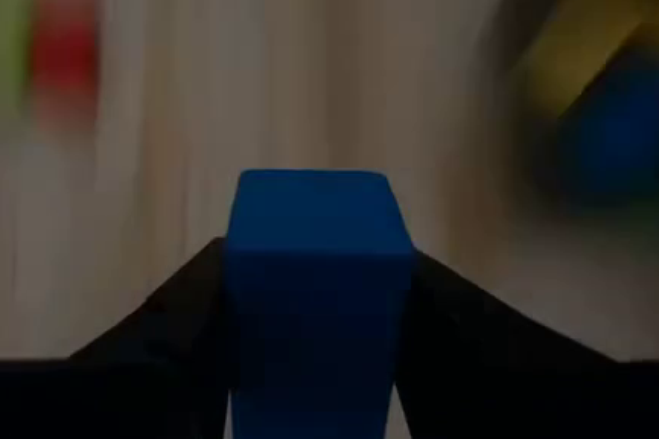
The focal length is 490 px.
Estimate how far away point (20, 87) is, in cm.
25.1
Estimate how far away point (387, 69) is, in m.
0.248
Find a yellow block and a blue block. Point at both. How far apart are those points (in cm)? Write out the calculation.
Yellow block: at (601, 11), depth: about 20.9 cm
Blue block: at (320, 255), depth: about 7.6 cm
Offset in the image plane: about 15.9 cm
Depth offset = 20.9 - 7.6 = 13.3 cm
Total distance = sqrt(offset in the image plane^2 + depth offset^2) = sqrt(15.9^2 + 13.3^2) = 20.7 cm
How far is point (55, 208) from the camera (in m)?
0.246
